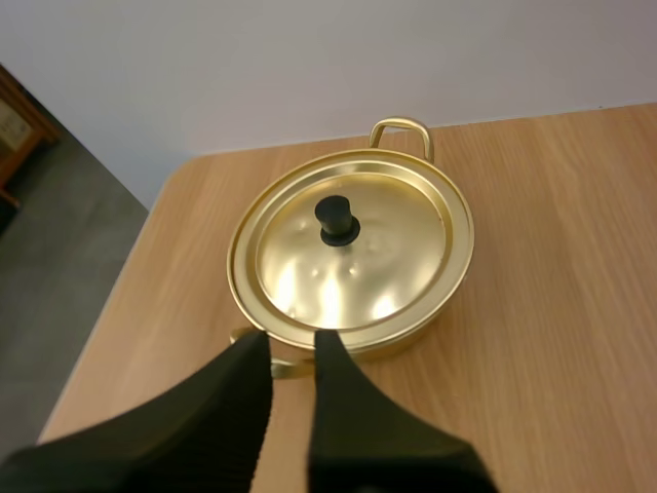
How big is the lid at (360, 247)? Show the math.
Real size ≈ 16.3 cm
Opposite edges: (244, 312), (459, 192)
Size in the image = √((459 - 244)² + (312 - 192)²) = 246 px
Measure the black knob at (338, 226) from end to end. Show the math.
Real size ≈ 3.2 cm
Opposite edges: (331, 197), (343, 244)
Size in the image = √((343 - 331)² + (244 - 197)²) = 49 px
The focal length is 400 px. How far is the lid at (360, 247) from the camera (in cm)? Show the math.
Distance = focal length · real size / size in the image = 400 · 16.3 / 246 = 26.5 cm
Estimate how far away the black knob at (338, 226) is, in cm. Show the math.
Distance = focal length · real size / size in the image = 400 · 3.2 / 49 = 26.1 cm
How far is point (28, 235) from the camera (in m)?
1.744
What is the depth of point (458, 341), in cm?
28.6
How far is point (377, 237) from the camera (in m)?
0.262
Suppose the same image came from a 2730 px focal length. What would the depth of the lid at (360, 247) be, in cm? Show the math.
Distance = focal length · real size / size in the image = 2730 · 16.3 / 246 = 180.9 cm
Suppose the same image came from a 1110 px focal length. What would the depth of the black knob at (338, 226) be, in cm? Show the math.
Distance = focal length · real size / size in the image = 1110 · 3.2 / 49 = 72.5 cm
